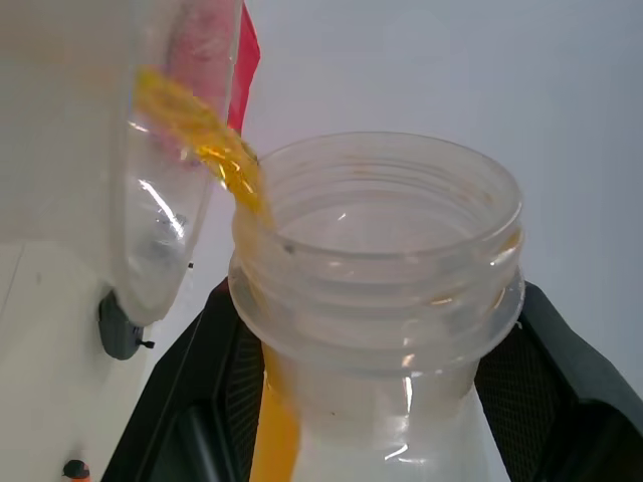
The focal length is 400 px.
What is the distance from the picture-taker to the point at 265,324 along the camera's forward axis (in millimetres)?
68

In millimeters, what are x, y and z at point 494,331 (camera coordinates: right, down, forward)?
(32, 16, 70)

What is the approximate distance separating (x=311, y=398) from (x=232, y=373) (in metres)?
0.019

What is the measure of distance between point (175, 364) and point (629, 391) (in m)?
0.070

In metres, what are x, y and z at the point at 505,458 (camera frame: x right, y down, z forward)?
(0.036, 0.041, 0.073)

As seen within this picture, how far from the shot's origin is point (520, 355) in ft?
0.226

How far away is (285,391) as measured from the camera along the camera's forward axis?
7.6 cm

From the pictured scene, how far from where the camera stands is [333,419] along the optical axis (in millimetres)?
78

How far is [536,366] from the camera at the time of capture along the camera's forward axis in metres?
0.065

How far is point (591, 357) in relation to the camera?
2.45 inches

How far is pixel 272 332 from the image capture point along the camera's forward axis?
6.7cm

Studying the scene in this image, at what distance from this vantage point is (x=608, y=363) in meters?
0.062

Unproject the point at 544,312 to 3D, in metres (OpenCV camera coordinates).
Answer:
(0.041, 0.013, 0.069)

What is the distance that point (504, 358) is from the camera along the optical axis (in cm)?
7.3
